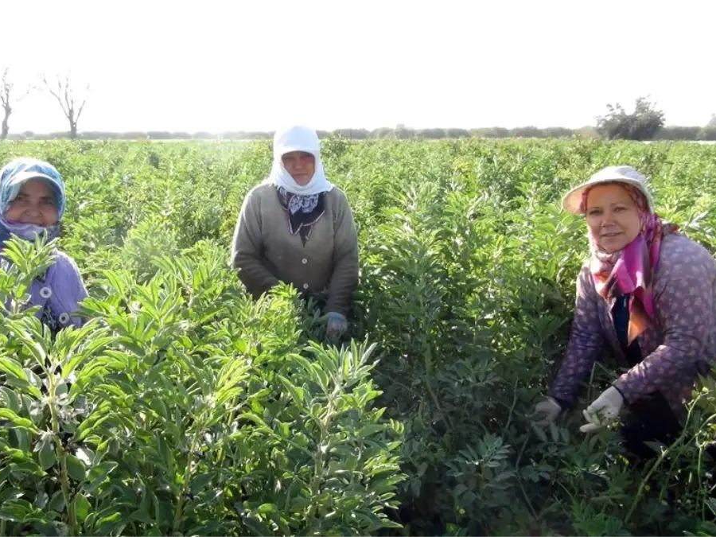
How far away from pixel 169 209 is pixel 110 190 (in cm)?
250

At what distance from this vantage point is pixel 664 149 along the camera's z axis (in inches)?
790

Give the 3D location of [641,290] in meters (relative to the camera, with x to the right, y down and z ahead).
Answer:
(1.14, 0.09, 2.69)

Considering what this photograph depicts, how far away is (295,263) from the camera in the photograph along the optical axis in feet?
12.6

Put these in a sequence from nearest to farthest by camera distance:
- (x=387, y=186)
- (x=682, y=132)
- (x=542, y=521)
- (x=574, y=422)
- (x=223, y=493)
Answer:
(x=223, y=493) < (x=542, y=521) < (x=574, y=422) < (x=387, y=186) < (x=682, y=132)

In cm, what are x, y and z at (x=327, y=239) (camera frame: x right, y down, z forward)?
(-18, -17, 377)

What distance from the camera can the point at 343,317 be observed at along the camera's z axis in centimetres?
337

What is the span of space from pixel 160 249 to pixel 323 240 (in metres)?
0.98

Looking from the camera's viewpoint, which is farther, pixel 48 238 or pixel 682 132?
pixel 682 132

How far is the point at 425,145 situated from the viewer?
2149cm

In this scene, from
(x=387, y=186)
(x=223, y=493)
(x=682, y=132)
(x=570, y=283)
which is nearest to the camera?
(x=223, y=493)

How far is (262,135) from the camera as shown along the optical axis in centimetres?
4982

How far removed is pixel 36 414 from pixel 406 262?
70.9 inches

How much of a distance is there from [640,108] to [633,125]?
3.56ft

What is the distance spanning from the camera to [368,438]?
1.57m

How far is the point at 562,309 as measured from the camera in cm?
308

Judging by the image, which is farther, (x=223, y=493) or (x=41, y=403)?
(x=223, y=493)

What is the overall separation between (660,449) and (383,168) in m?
9.97

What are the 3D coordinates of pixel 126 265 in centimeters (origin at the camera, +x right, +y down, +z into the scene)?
(-108, -1, 294)

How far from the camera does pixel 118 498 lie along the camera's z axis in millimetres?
1225

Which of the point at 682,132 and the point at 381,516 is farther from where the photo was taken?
the point at 682,132

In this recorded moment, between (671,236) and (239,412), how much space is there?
6.48 feet

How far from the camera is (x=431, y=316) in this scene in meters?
2.59
